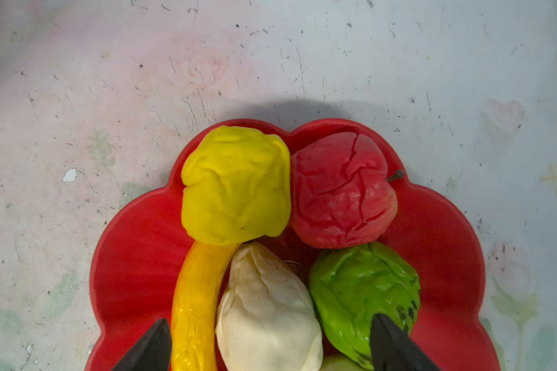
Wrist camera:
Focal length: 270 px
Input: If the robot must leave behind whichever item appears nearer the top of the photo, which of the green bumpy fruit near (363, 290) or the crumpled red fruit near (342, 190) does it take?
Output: The green bumpy fruit.
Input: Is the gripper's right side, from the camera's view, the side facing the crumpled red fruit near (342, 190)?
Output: Yes.
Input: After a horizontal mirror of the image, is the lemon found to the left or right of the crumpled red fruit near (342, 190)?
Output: Right.
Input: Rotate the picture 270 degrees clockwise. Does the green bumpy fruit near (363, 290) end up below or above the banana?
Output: Above.
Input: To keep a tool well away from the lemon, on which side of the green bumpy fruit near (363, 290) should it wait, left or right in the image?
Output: Right.
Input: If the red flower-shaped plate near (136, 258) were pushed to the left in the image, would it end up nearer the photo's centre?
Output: No.
